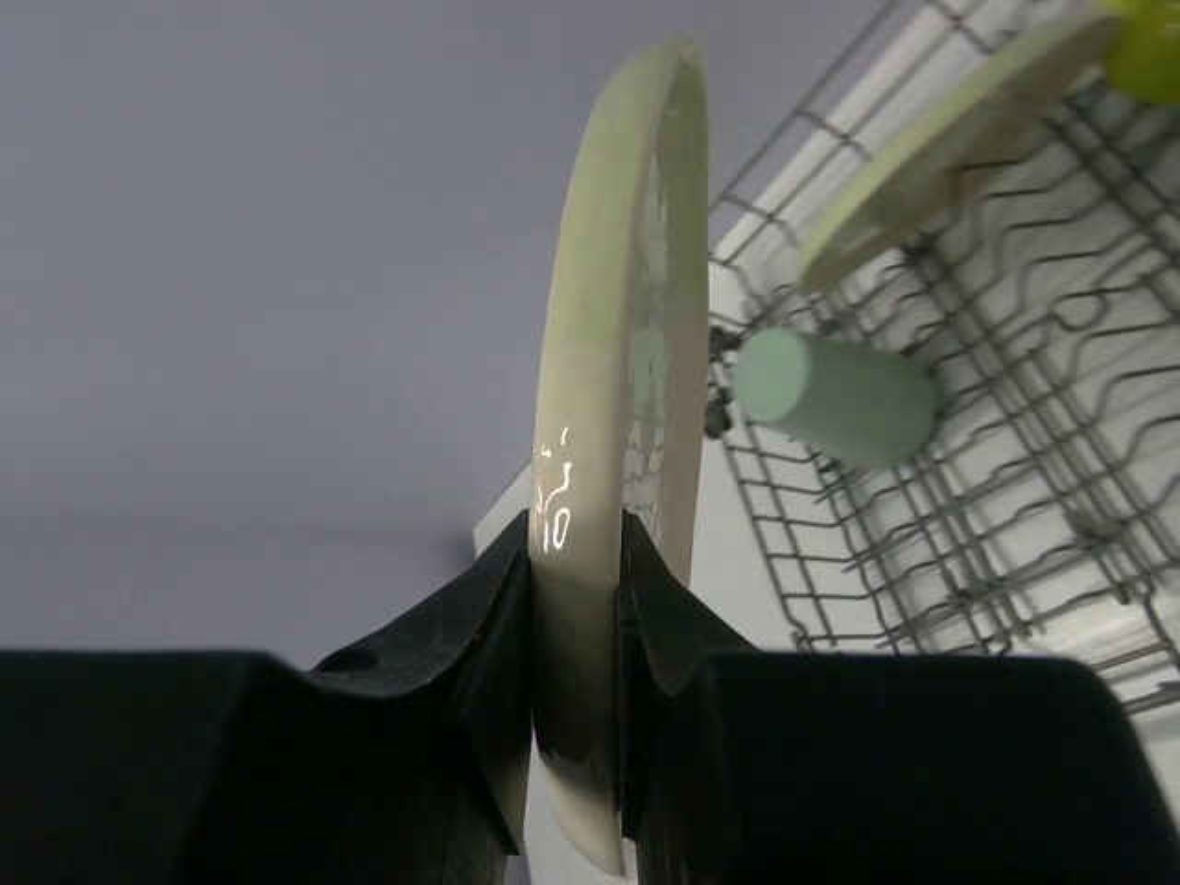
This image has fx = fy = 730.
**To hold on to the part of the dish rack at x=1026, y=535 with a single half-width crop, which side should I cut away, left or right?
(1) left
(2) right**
1

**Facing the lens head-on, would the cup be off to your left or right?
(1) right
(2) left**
2

